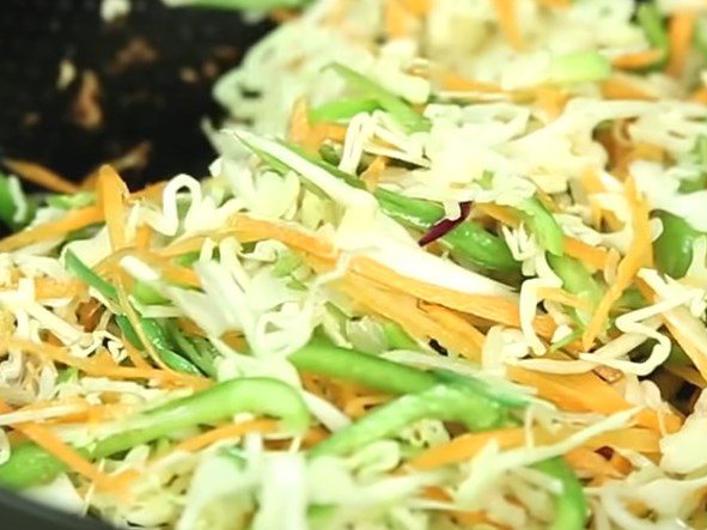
**Question:** Report the depth value at point column 152, row 375. Answer in a sentence.
**Answer:** The camera depth at point column 152, row 375 is 43.5 cm.

**Question:** Tell me the distance between the camera and the orange carrot strip at pixel column 626, row 265. Answer in a sentence.
**Answer:** The orange carrot strip at pixel column 626, row 265 lies at roughly 44.6 cm from the camera.

**Question:** Can you measure point column 152, row 375 to the orange carrot strip at pixel column 626, row 265? Answer in a sentence.
**Answer:** The straight-line distance between point column 152, row 375 and the orange carrot strip at pixel column 626, row 265 is 9.5 cm.

**Question:** What's the camera's distance to point column 145, row 309? Answer in a sentence.
**Answer:** Measured from the camera, point column 145, row 309 is 44.2 cm away.

**Question:** What's the distance between point column 507, row 221 and point column 542, row 268? Answer in a sentence.
**Answer:** The Euclidean distance from point column 507, row 221 to point column 542, row 268 measures 1.6 cm.

**Question:** Is the gap between the camera and point column 507, row 221 smaller than 30 cm? Return a boolean.
**Answer:** false

**Question:** How far does point column 542, row 268 lie from the point of view of this shot? Answer in a sentence.
**Answer:** Point column 542, row 268 lies at roughly 44.3 cm from the camera.

